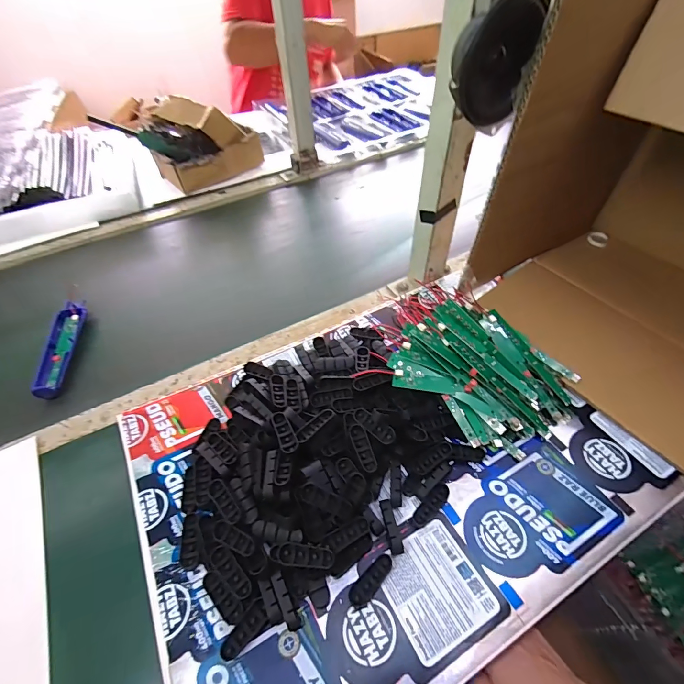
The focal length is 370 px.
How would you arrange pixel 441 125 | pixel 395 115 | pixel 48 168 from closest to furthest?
pixel 441 125
pixel 48 168
pixel 395 115

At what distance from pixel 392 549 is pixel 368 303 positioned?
34.2cm

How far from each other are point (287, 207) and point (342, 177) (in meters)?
0.158

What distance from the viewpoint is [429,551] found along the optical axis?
0.337 meters

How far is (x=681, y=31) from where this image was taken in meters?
0.504

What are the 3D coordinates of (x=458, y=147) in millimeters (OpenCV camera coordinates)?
(135, -225, 424)

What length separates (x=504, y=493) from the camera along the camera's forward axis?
366 mm

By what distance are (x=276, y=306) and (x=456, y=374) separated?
715 mm

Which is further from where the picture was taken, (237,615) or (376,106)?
(376,106)

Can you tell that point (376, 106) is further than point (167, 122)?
Yes

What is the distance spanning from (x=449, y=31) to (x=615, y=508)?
1.591ft

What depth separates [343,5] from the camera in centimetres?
197.0

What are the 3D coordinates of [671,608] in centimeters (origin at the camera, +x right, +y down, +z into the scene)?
(48.5, 39.1, 54.1)

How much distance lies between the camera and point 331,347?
1.555 ft

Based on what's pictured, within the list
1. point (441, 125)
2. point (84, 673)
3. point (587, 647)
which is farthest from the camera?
point (587, 647)

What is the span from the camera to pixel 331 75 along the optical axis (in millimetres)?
1380

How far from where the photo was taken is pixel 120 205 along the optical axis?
0.742 metres

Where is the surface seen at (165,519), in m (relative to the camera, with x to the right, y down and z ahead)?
(-0.176, 0.177, 0.366)

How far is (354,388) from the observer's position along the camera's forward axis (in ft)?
1.361

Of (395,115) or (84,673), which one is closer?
(84,673)

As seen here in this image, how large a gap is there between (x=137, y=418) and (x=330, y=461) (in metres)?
0.238

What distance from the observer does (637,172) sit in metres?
0.574

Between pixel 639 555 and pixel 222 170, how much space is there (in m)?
1.038
